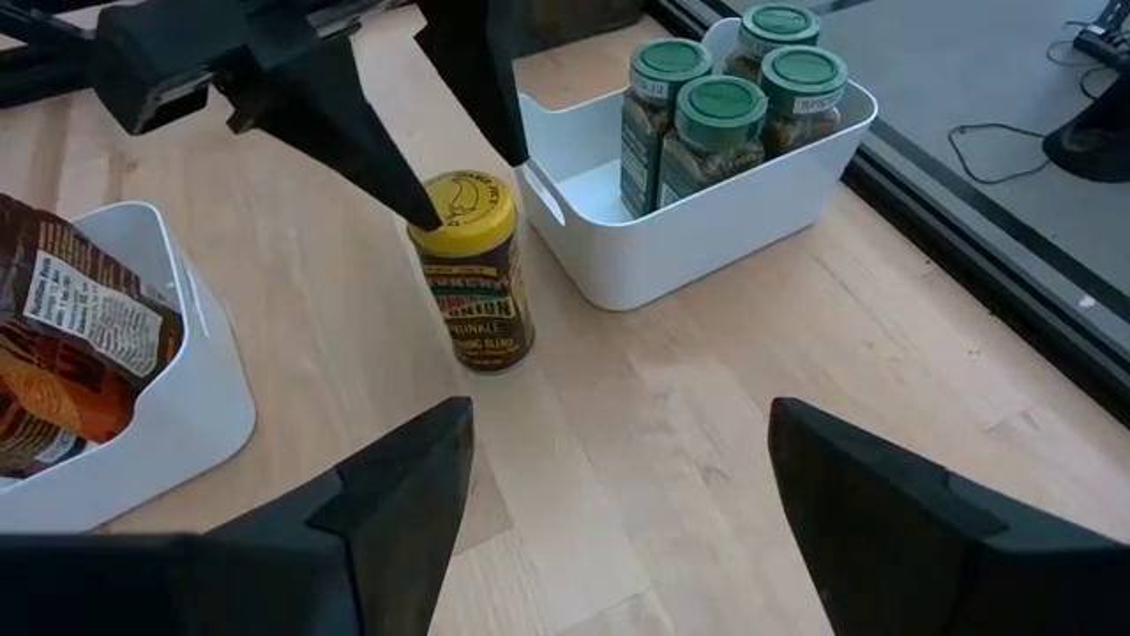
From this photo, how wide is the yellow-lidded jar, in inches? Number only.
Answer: 1.7
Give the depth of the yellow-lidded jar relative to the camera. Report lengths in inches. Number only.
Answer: 9.8
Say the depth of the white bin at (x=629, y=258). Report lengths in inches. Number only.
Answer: 11.9
